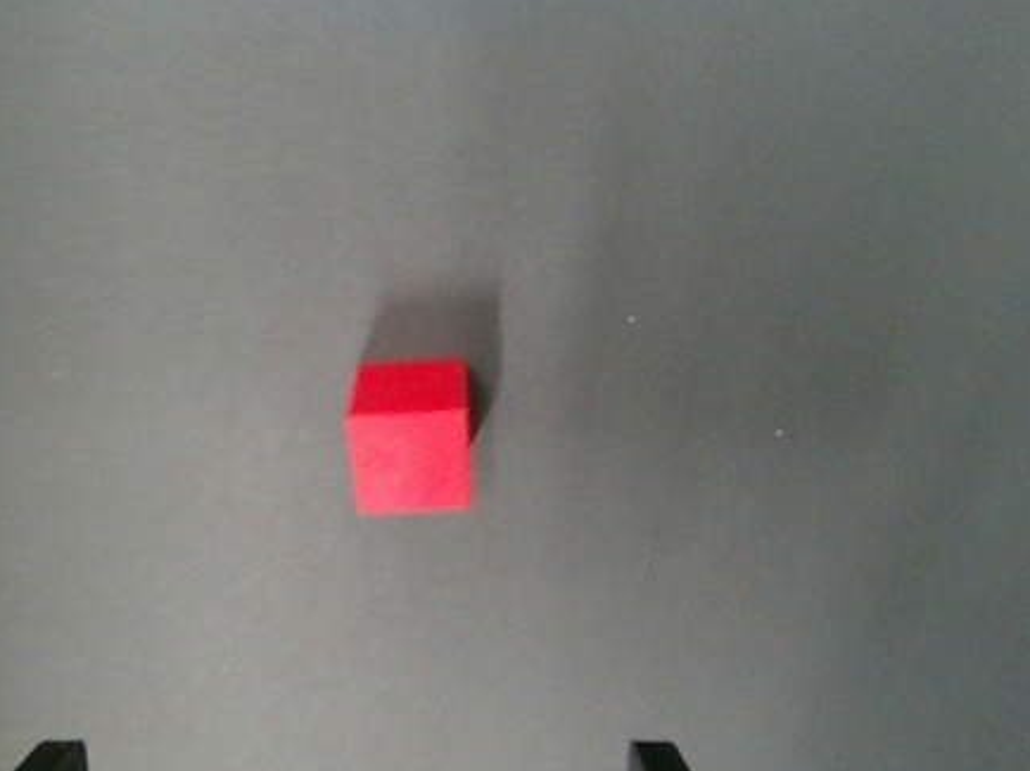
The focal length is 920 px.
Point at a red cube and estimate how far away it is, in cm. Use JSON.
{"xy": [411, 413], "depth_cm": 25.7}
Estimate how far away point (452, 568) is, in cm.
33.7
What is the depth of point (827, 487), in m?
0.31
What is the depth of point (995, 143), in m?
0.25
